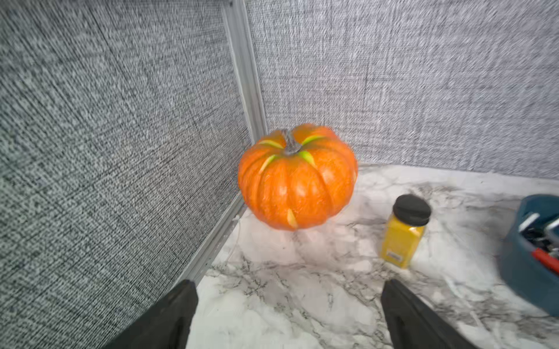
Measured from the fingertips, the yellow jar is 21cm away.
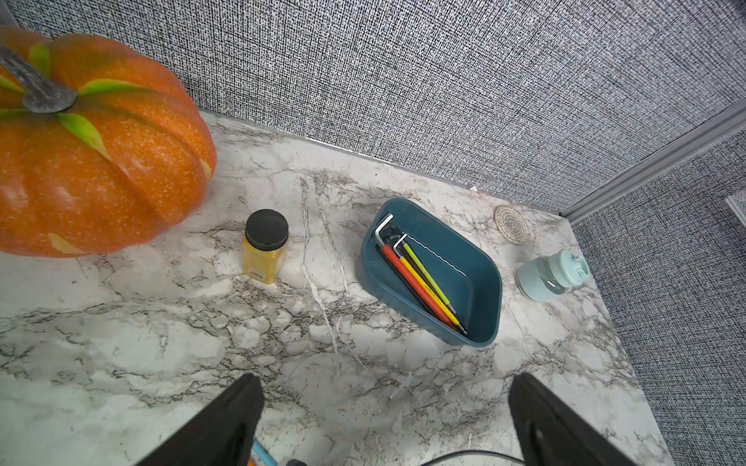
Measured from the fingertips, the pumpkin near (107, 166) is 29cm away.
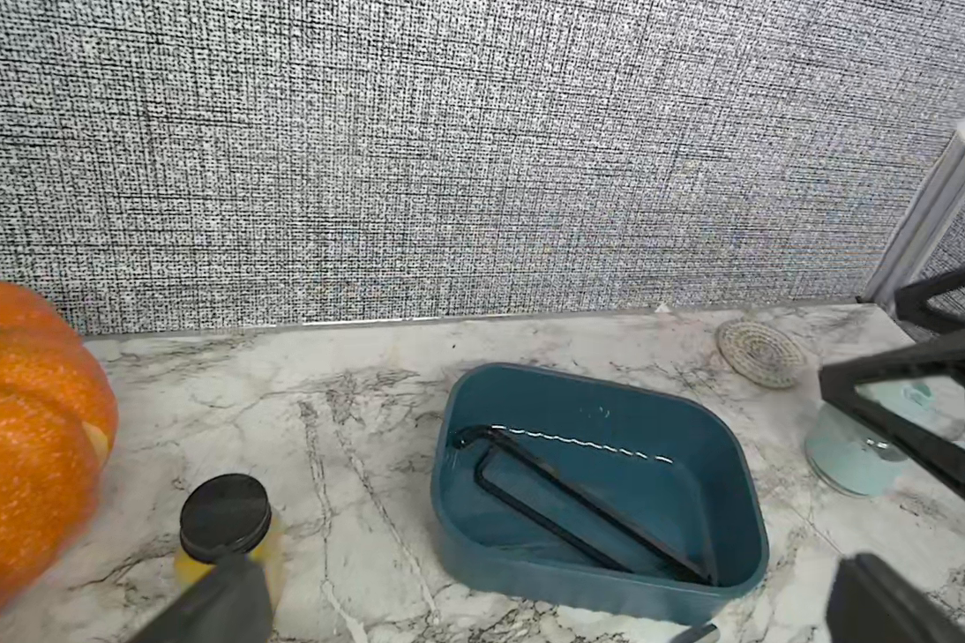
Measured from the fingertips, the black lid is 28cm away.
